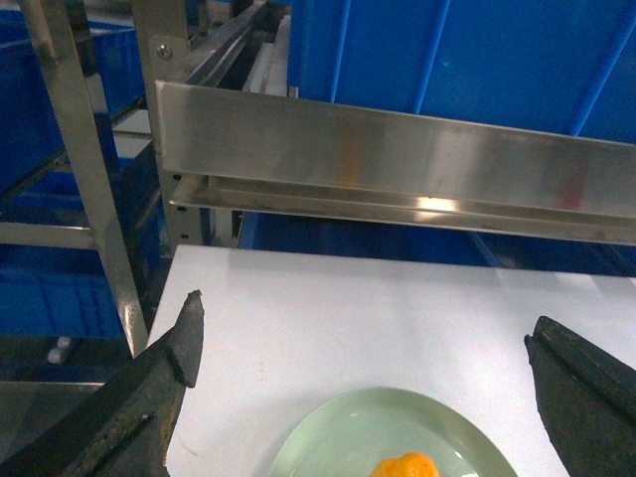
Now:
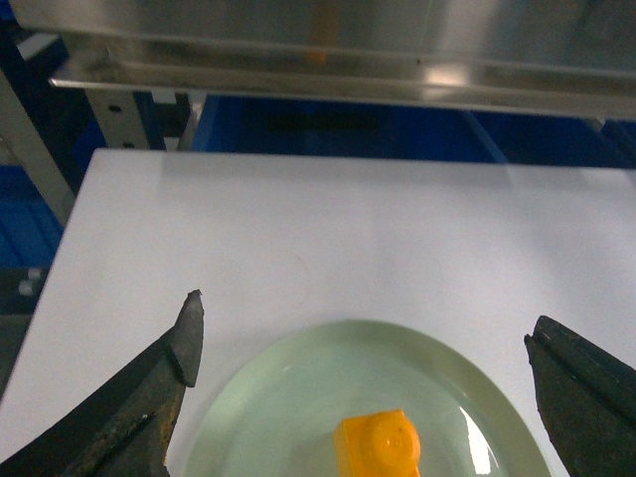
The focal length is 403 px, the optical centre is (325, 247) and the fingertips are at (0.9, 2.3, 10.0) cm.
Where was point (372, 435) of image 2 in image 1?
[405, 468]
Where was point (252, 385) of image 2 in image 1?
[307, 436]
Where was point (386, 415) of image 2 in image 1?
[413, 455]
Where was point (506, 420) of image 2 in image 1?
[502, 472]
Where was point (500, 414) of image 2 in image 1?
[497, 467]
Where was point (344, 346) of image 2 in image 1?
[375, 409]
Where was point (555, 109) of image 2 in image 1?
[532, 233]
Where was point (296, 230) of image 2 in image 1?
[334, 315]
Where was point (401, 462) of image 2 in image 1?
out of view
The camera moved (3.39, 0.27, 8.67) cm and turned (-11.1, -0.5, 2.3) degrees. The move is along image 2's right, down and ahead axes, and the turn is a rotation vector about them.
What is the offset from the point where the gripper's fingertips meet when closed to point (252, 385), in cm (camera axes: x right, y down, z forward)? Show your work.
Match in image 1: (307, 436)
Lens distortion: small
Without the rotation = (307, 436) rotated by (11.1, 0.5, -2.3) degrees = (317, 348)
Shift in x = 317 - 252 = 65 px
Pixels from centre = 317 - 325 = -8 px
Depth = (focal length * move right - pixels from centre * move ahead) / shift = (403 * 3.39 - (-8) * 8.67) / 65 = (1366.17 - (-69.36)) / 65 = 1435.53 / 65 = 22.1 cm
Right of the camera = (x - centre x) * depth / focal length = (252 - 325) * 22.1 / 403 = -4.0 cm
Down from the camera = (y - centre y) * depth / focal length = (385 - 247) * 22.1 / 403 = 7.6 cm
From the fingertips = (right, down, depth) - fingertips = (-4.0, 7.6, 22.1) - (0.9, 2.3, 10.0) = (-4.9, 5.3, 12.1) cm
Would closing now pinch that exact spot? no
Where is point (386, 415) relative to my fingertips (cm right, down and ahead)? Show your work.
Match in image 1: (413, 455)
Lens distortion: small
Without the rotation = (413, 455) rotated by (11.1, 0.5, -2.3) degrees = (416, 361)
Shift in y = 361 - 415 = -54 px
Pixels from centre = 361 - 247 = 114 px
Depth = (focal length * move down - pixels from centre * move ahead) / shift = (403 * 0.27 - 114 * 8.67) / (-54) = (108.81 - 988.38) / (-54) = -879.57 / (-54) = 16.3 cm
Right of the camera = (x - centre x) * depth / focal length = (386 - 325) * 16.3 / 403 = 2.5 cm
Down from the camera = (y - centre y) * depth / focal length = (415 - 247) * 16.3 / 403 = 6.8 cm
From the fingertips = (right, down, depth) - fingertips = (2.5, 6.8, 16.3) - (0.9, 2.3, 10.0) = (1.6, 4.5, 6.3) cm
Would closing now pinch that exact spot? no
